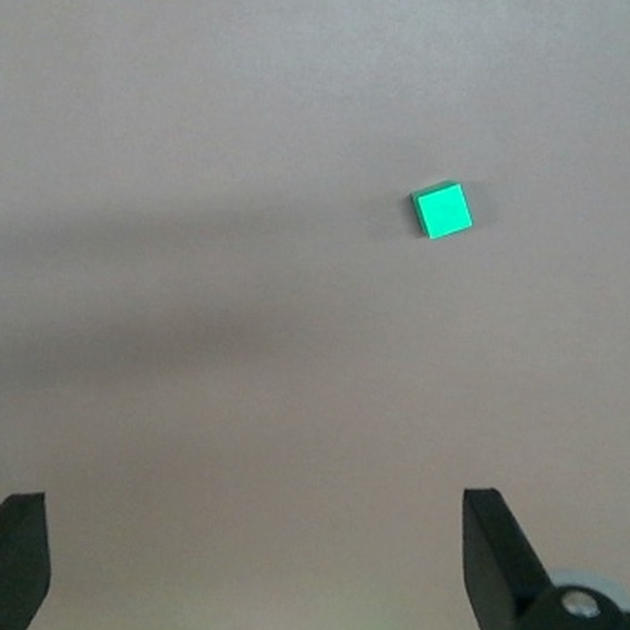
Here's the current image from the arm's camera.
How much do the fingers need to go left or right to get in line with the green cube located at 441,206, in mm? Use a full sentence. The lateral offset of the green cube located at 441,206 from the gripper fingertips is 124 mm to the right.
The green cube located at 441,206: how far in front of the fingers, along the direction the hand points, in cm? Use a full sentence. The approach-axis offset between the TCP and the green cube located at 441,206 is 40.2 cm.
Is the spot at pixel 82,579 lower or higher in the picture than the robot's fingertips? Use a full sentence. In the picture, the spot at pixel 82,579 appears lower than the robot's fingertips.
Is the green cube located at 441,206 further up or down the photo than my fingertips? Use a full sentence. In the photo, the green cube located at 441,206 appears further up.
